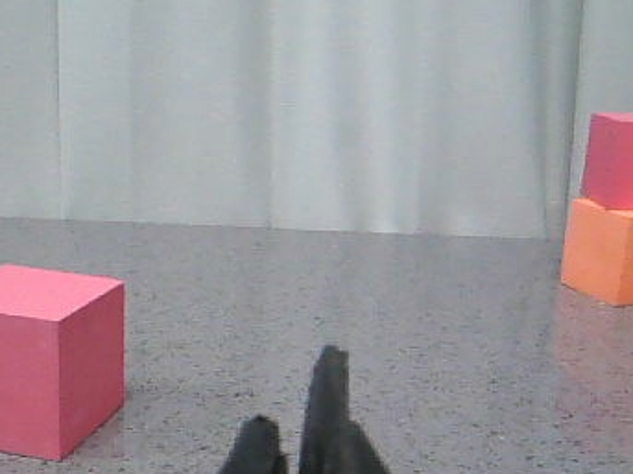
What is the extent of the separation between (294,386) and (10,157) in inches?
17.44

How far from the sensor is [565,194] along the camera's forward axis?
2.615 feet

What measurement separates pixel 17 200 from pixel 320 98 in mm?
278

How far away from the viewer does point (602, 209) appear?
0.616 meters

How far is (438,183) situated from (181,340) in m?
0.350

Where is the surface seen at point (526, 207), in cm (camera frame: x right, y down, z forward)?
(18.4, -2.6, 79.6)

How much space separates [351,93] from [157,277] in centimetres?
24.8

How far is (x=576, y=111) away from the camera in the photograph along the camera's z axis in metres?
0.768

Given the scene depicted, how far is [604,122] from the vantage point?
0.615 m

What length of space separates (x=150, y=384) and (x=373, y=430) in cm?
11.4

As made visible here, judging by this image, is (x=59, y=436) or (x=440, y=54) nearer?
(x=59, y=436)

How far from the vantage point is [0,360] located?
14.15 inches

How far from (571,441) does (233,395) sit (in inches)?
6.23

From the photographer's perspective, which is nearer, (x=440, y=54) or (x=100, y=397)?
(x=100, y=397)

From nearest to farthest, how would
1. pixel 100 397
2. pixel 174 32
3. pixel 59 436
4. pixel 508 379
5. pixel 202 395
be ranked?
pixel 59 436, pixel 100 397, pixel 202 395, pixel 508 379, pixel 174 32

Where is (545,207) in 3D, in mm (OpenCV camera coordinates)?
(202, -26, 802)

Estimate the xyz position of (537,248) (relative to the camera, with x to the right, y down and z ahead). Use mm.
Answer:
(187, 10, 766)

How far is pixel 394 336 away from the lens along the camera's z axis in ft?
1.746

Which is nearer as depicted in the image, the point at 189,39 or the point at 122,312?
the point at 122,312

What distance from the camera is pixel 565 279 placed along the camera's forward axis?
65.4 cm

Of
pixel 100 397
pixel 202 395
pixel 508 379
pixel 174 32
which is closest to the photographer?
pixel 100 397

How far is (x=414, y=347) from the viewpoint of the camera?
51.3 cm

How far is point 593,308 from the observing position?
601 mm
